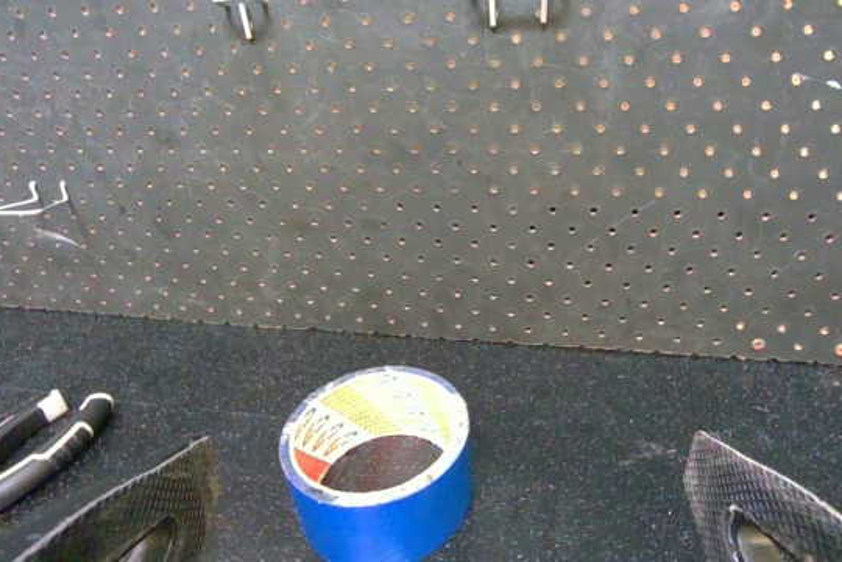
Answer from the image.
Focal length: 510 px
Turn this picture through a half turn: is the pegboard at (636, 177) then on the left or right of it?
left

If a perception system reported the tape roll's side relative to the gripper in the camera view with left and right swapped by a bug, which side would it report, right or left?
right

From which side should air be blown at the pegboard at (636, 177) to move it toward the photo's middle, right or left?
right

